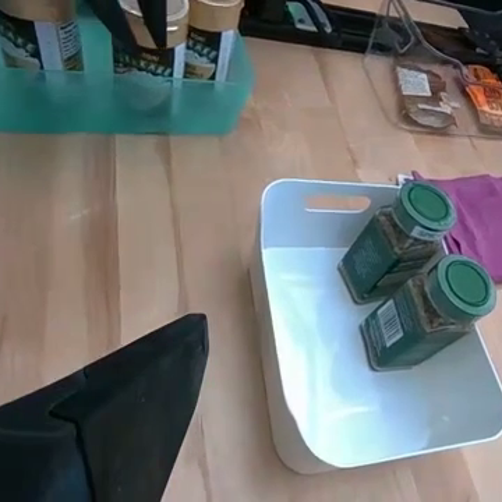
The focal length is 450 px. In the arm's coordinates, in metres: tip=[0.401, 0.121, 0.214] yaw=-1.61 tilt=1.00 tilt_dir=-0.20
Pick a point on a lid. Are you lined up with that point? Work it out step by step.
Lid: pixel (459, 280)
Where the gripper would land if lowered straight down: (246, 484)
Error right in the picture ≈ 0.111 m
Error up in the picture ≈ 0.103 m
Picture right, in the arm's axes = (cos(yaw), sin(yaw)) = (cos(-1.61), sin(-1.61)) = (-0.039, -0.999)
Picture up, in the arm's axes = (-sin(yaw), cos(yaw)) = (0.999, -0.039)
Move = error right · picture right + error up · picture up = 0.111 · (-0.039, -0.999) + 0.103 · (0.999, -0.039) = (0.099, -0.115) m
New position = tip + move = (0.401, 0.121) + (0.099, -0.115) = (0.500, 0.006) m
Distance to move = √(0.099² + (-0.115)²) = 0.152 m
Lined up (within 0.02 m)? 0.152 ≥ 0.02, so no
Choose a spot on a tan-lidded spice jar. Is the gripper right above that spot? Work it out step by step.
Tan-lidded spice jar: pixel (38, 29)
Where the gripper would land if lowered straight down: (246, 484)
Error right in the picture ≈ -0.192 m
Error up in the picture ≈ 0.280 m
Picture right, in the arm's axes = (cos(yaw), sin(yaw)) = (cos(-1.61), sin(-1.61)) = (-0.039, -0.999)
Picture up, in the arm's axes = (-sin(yaw), cos(yaw)) = (0.999, -0.039)
Move = error right · picture right + error up · picture up = -0.192 · (-0.039, -0.999) + 0.280 · (0.999, -0.039) = (0.287, 0.181) m
New position = tip + move = (0.401, 0.121) + (0.287, 0.181) = (0.688, 0.302) m
Distance to move = √(0.287² + 0.181²) = 0.339 m
Lined up (within 0.02 m)? 0.339 ≥ 0.02, so no
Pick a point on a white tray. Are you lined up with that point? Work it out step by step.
White tray: pixel (357, 417)
Where the gripper would land if lowered straight down: (246, 484)
Error right in the picture ≈ 0.077 m
Error up in the picture ≈ 0.048 m
Picture right, in the arm's axes = (cos(yaw), sin(yaw)) = (cos(-1.61), sin(-1.61)) = (-0.039, -0.999)
Picture up, in the arm's axes = (-sin(yaw), cos(yaw)) = (0.999, -0.039)
Move = error right · picture right + error up · picture up = 0.077 · (-0.039, -0.999) + 0.048 · (0.999, -0.039) = (0.045, -0.079) m
New position = tip + move = (0.401, 0.121) + (0.045, -0.079) = (0.446, 0.042) m
Distance to move = √(0.045² + (-0.079)²) = 0.091 m
Lined up (within 0.02 m)? 0.091 ≥ 0.02, so no
